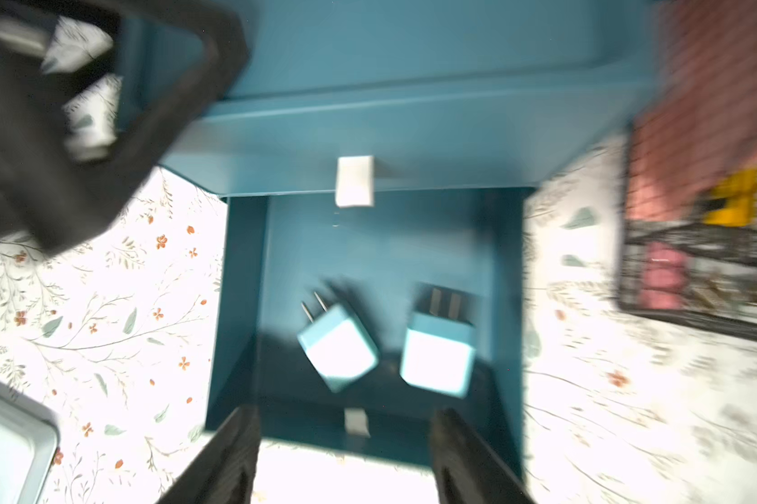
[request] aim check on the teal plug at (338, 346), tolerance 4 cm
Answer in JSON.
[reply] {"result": false}
